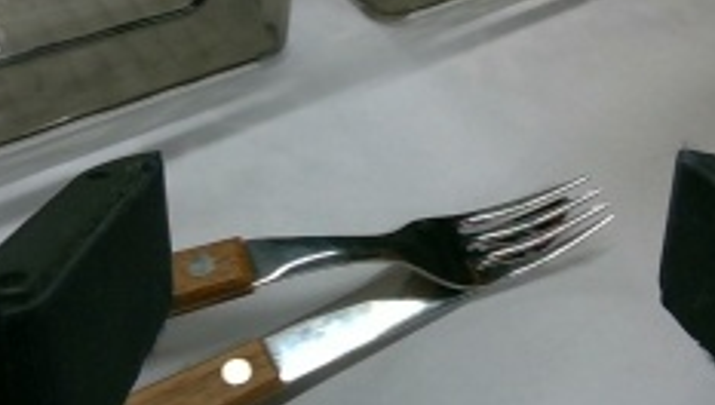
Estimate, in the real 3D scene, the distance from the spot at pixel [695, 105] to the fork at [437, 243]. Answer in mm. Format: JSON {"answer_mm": 136}
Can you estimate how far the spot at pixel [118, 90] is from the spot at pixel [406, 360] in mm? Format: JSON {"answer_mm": 113}
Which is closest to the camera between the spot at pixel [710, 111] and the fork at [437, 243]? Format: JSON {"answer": "fork at [437, 243]"}
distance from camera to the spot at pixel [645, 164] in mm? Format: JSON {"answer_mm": 226}
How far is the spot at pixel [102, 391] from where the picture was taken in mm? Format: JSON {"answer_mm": 79}
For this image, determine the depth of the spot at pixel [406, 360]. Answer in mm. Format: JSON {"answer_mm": 169}
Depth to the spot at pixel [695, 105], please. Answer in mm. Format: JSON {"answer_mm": 251}
